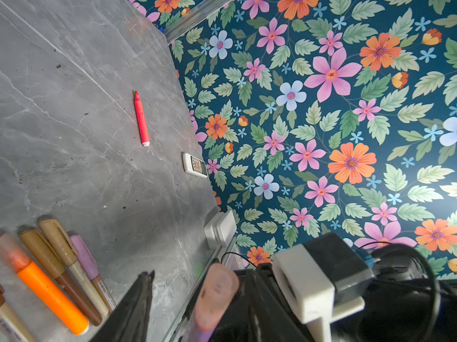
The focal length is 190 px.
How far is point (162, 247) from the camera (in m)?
0.387
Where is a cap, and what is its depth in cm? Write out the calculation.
Pixel: (37, 244)
Edges: (26, 231), (61, 274)
Apparent size = √((61 - 26)² + (274 - 231)²) = 55 px
Physical size ≈ 5.7 cm
Distance = focal length · physical size / apparent size = 190 · 5.7 / 55 = 19.7 cm
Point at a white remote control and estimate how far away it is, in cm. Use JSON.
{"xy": [194, 165], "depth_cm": 58.7}
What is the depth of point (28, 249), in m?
0.200
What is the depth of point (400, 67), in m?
0.522
